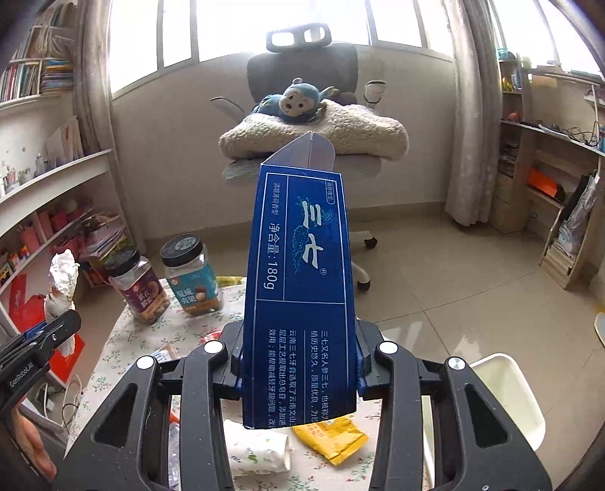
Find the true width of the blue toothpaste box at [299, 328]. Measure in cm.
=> Approximately 4.3 centimetres.
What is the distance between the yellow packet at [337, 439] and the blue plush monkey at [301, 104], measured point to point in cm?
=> ~74.3 centimetres
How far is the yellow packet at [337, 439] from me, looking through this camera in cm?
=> 22.4 centimetres from the camera.
